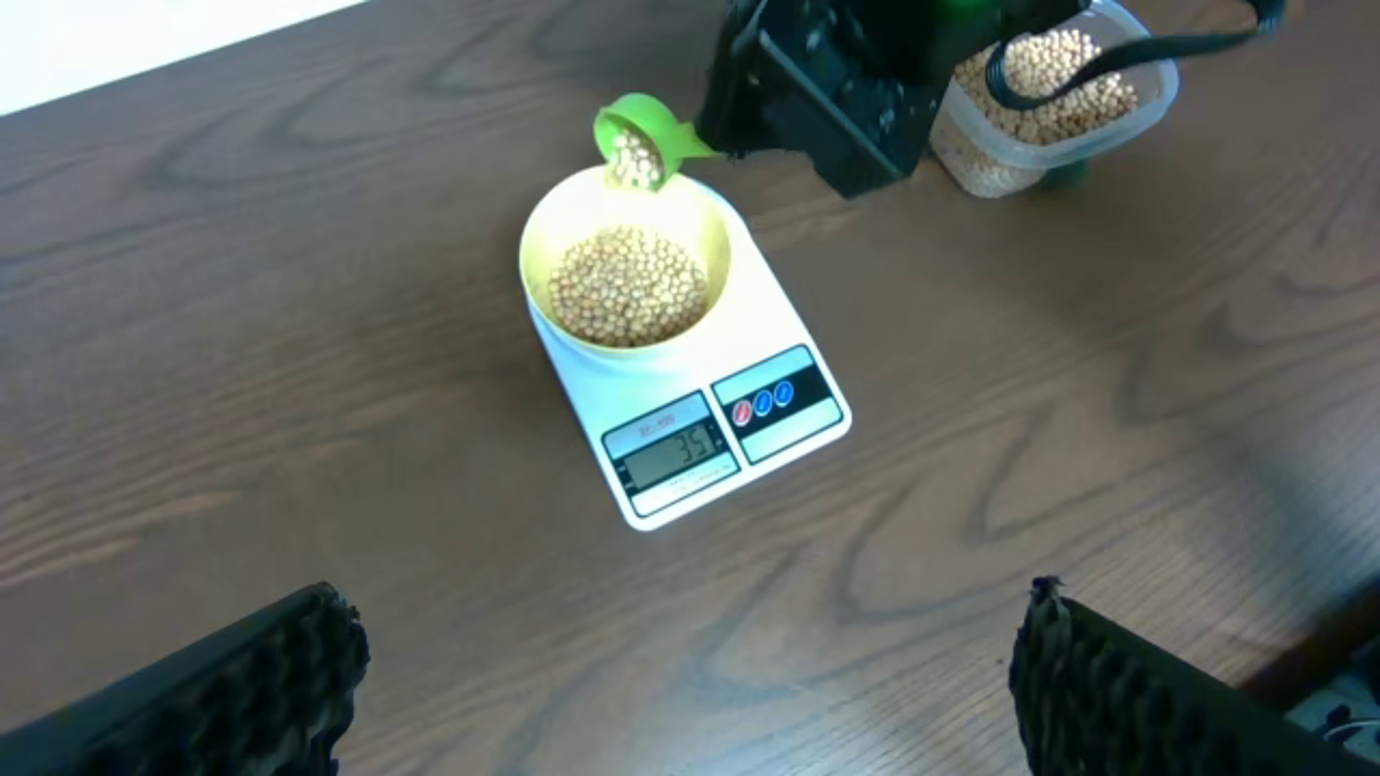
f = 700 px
**Give me the range from the camera to the scale.**
42 cm

**What does the scale measure across?**
15 cm

**From this vantage point, how far off is the yellow bowl?**
41 cm

**What distance separates the scale near (701, 410) from the yellow bowl near (587, 205)?**
14 cm

